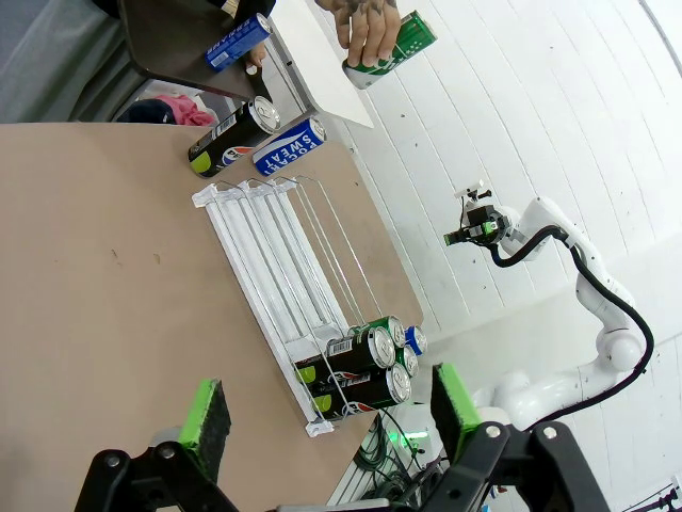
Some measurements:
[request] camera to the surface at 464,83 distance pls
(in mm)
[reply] It's roughly 1822 mm from the lens.
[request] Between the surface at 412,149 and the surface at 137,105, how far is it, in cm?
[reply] Around 139.8 cm, point to point.
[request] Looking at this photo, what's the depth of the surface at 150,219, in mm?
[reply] 421 mm, roughly.
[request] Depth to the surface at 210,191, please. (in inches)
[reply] I'd say 19.4 in.
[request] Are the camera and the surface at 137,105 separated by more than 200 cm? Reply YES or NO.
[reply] NO.
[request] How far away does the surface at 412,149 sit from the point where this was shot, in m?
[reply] Its depth is about 2.009 m.
